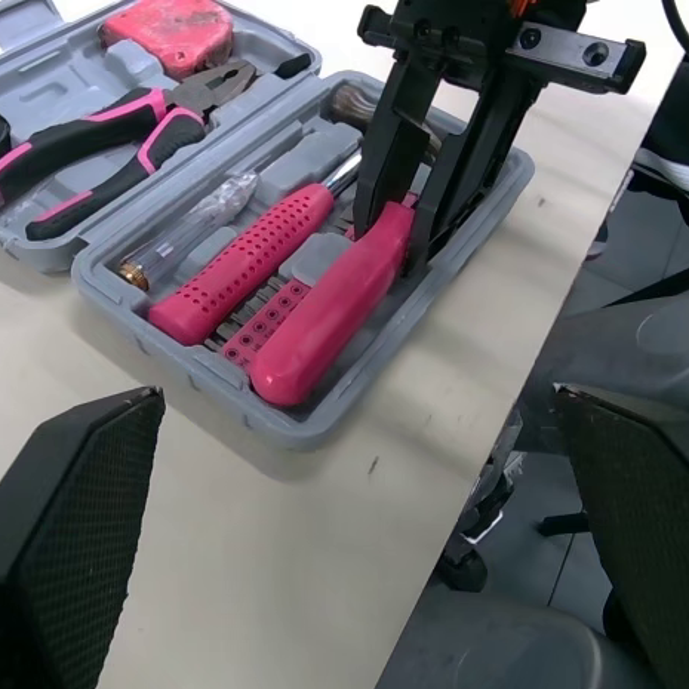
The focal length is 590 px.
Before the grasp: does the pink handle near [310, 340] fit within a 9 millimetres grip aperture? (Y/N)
N
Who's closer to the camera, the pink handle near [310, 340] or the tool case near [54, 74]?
The pink handle
